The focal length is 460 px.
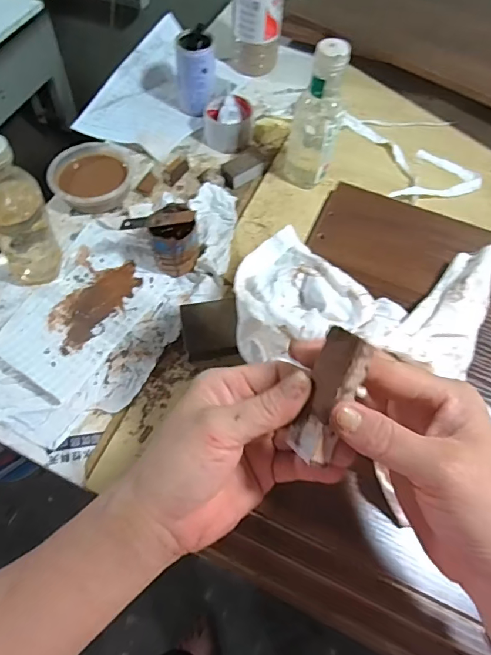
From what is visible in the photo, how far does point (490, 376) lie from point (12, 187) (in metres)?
0.52

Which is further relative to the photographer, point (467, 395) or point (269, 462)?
point (269, 462)

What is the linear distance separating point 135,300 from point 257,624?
97.8 cm

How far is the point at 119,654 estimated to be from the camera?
112.4 centimetres

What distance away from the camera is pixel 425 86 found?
0.86 metres

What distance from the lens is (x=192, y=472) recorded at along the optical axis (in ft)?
0.78

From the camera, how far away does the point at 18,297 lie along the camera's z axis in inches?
24.47

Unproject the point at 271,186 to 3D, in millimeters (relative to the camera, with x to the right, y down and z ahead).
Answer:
(39, -223, 732)

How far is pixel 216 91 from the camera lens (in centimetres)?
82.1

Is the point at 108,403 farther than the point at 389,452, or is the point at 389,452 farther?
the point at 108,403

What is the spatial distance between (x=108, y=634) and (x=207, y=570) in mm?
276

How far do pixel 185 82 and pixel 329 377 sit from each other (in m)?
0.71

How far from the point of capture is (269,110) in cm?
83.2

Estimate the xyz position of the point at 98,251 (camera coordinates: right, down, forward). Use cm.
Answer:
(-21.5, -11.2, 66.3)

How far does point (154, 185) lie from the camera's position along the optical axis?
2.399 feet

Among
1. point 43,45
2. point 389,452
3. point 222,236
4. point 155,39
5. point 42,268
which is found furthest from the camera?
point 43,45

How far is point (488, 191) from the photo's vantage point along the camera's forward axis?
74.1 centimetres

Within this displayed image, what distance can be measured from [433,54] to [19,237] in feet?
2.61

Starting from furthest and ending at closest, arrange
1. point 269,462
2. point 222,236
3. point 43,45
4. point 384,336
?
point 43,45 > point 222,236 > point 384,336 > point 269,462

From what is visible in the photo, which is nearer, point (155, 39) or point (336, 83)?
point (336, 83)

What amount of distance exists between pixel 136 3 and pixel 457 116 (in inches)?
43.97

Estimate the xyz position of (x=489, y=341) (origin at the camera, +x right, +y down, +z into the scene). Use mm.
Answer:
(204, 11, 401)

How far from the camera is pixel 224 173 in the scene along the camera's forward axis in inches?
29.01
